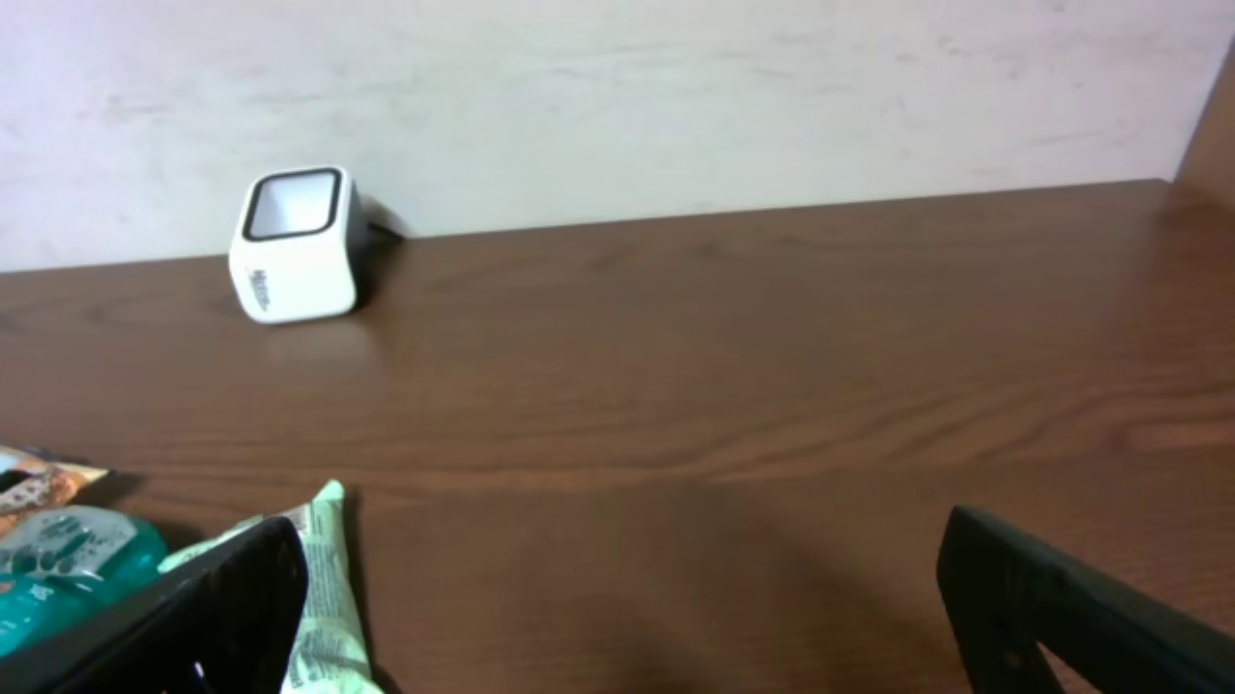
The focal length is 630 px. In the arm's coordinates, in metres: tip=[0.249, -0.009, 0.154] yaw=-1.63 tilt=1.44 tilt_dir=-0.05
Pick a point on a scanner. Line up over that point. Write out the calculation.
Scanner: pixel (294, 241)
Spot straight below the gripper: below the image
Gap right in the image ≈ -0.243 m
Gap up in the image ≈ 0.361 m
Image right, in the arm's axes = (cos(yaw), sin(yaw)) = (cos(-1.63), sin(-1.63)) = (-0.059, -0.998)
Image up, in the arm's axes = (-sin(yaw), cos(yaw)) = (0.998, -0.059)
Move = gap right × image right + gap up × image up = -0.243 × (-0.059, -0.998) + 0.361 × (0.998, -0.059) = (0.375, 0.221) m
Target = tip + move = (0.249, -0.009) + (0.375, 0.221) = (0.624, 0.212) m
Length of the move = √(0.375² + 0.221²) = 0.435 m
Lined up before the move (within 0.02 m)? 0.435 ≥ 0.02, so no
